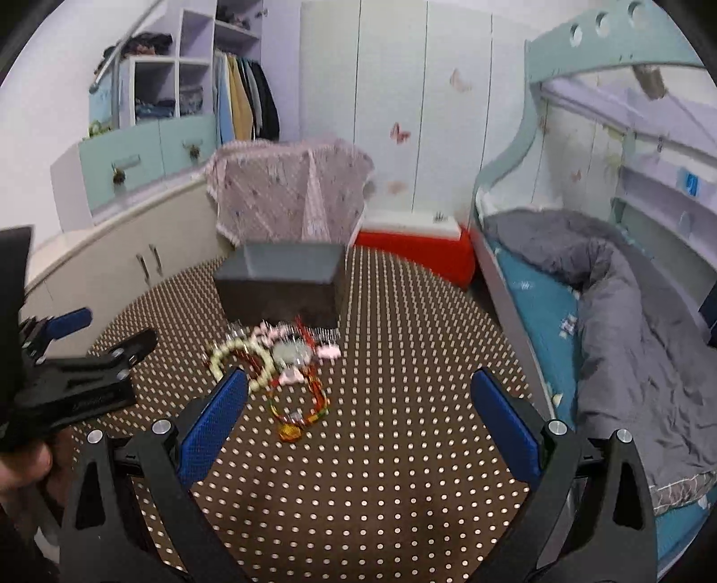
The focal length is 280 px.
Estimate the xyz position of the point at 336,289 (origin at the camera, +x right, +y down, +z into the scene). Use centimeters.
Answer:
(-2.3, -0.3, 29.7)

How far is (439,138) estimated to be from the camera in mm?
1410

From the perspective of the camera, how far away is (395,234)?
4.785 ft

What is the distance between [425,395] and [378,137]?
1.607 metres

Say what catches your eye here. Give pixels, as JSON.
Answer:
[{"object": "bunk bed", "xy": [582, 292]}]

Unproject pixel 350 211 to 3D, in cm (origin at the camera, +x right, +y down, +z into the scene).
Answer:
(-3.5, -41.8, 140.2)

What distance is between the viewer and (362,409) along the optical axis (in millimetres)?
229

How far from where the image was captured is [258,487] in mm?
160

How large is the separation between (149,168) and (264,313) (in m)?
0.925

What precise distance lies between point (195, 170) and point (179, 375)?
3.581ft

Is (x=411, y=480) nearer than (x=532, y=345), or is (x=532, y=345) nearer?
(x=411, y=480)

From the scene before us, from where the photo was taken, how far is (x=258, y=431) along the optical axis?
205mm

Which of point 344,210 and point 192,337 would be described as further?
point 344,210

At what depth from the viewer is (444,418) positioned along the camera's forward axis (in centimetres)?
21.8

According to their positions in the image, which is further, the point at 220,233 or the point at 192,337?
the point at 220,233

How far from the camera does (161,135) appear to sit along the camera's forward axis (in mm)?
729

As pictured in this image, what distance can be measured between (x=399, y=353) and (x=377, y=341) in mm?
28

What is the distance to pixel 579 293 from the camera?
2.847 feet
